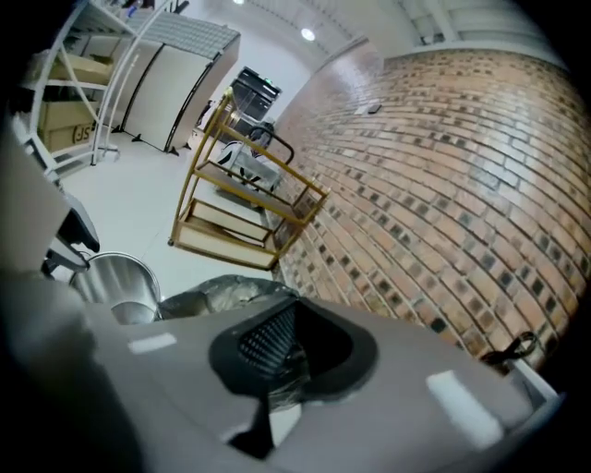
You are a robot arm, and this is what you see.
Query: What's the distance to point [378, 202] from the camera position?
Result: 57.1 centimetres
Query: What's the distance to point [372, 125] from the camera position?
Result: 72.4 centimetres
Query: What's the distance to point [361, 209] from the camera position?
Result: 63.1 centimetres
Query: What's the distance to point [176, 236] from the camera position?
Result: 59.9 centimetres
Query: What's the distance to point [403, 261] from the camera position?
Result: 41.8 centimetres
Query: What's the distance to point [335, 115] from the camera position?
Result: 115.6 centimetres
